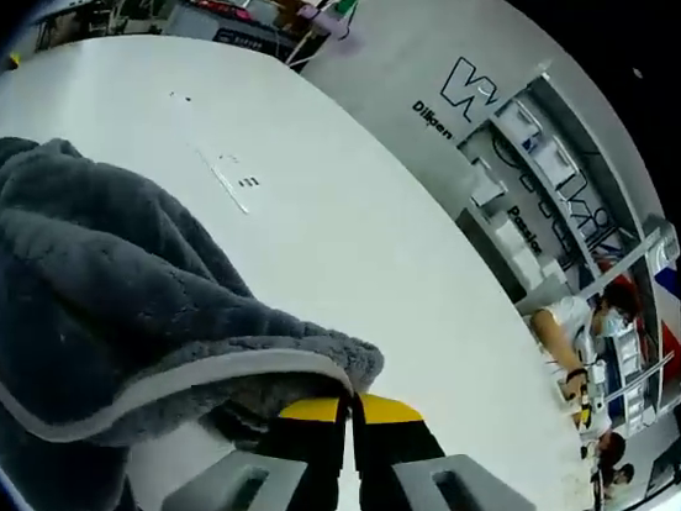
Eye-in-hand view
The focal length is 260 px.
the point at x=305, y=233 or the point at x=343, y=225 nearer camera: the point at x=305, y=233
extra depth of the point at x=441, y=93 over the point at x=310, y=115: 130.0 centimetres
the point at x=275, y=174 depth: 30.5 centimetres
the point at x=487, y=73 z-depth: 155.5 centimetres
